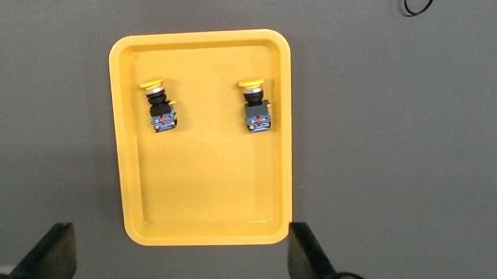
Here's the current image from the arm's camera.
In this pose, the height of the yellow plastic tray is 2.9 centimeters.
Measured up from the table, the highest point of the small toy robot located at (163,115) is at 4.0 centimeters.
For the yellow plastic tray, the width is 26.3 centimeters.
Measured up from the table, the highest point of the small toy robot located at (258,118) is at 3.9 centimeters.
